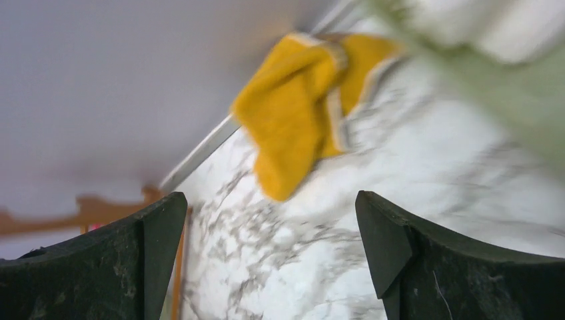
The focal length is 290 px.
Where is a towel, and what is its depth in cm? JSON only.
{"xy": [310, 83], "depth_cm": 32.8}
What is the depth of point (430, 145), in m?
0.277
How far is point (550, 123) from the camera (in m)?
0.215
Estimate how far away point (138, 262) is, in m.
0.099
